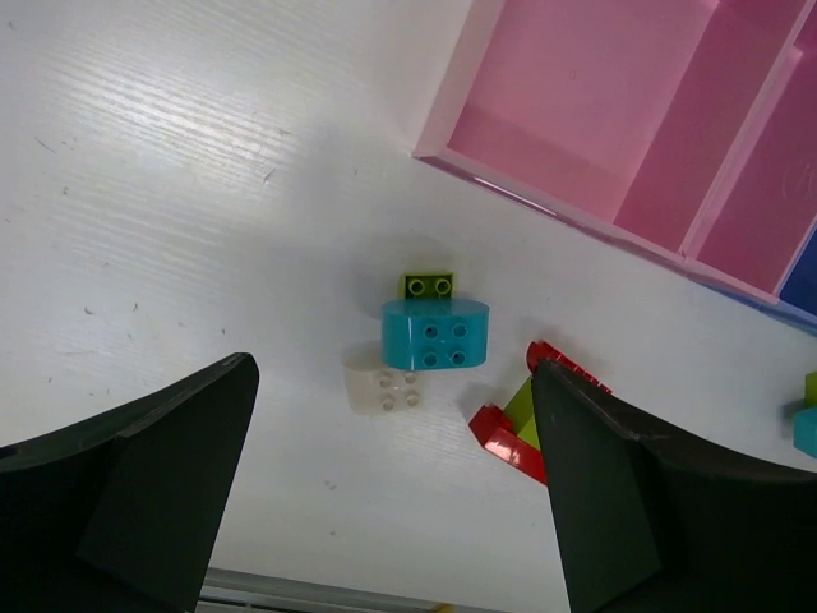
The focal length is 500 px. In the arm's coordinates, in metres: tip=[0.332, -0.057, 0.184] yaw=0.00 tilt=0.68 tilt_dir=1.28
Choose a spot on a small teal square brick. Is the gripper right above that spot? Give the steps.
Small teal square brick: pixel (429, 335)
Where the gripper would land: (339, 274)
Offset right in the picture ≈ 0.043 m
Offset up in the picture ≈ -0.025 m
Picture right, in the arm's axes = (cos(yaw), sin(yaw)) = (cos(0.00), sin(0.00)) = (1.000, 0.000)
Picture up, in the arm's axes = (-sin(yaw), cos(yaw)) = (0.000, 1.000)
Move = offset right × picture right + offset up × picture up = 0.043 × (1.000, 0.000) + (-0.025) × (0.000, 1.000) = (0.043, -0.025) m
New position = tip + move = (0.332, -0.057) + (0.043, -0.025) = (0.375, -0.082) m
Distance to move = √(0.043² + (-0.025)²) = 0.050 m
Lined up (within 0.02 m)? 0.050 ≥ 0.02, so no
